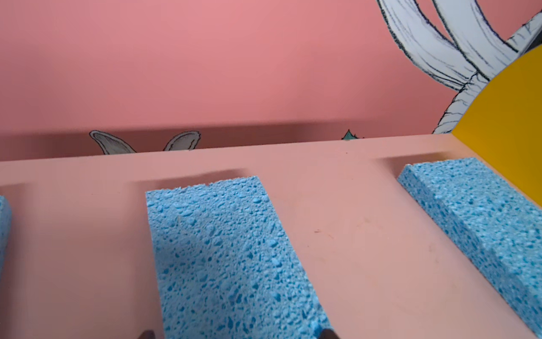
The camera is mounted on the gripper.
The spot at pixel [388, 42] sits 0.488m from the camera.
From where the picture was taken, the spot at pixel [411, 153] is about 0.285m away.
Measured in 3D, the distance from the spot at pixel [154, 210] to the spot at pixel [18, 194] is 0.089m.
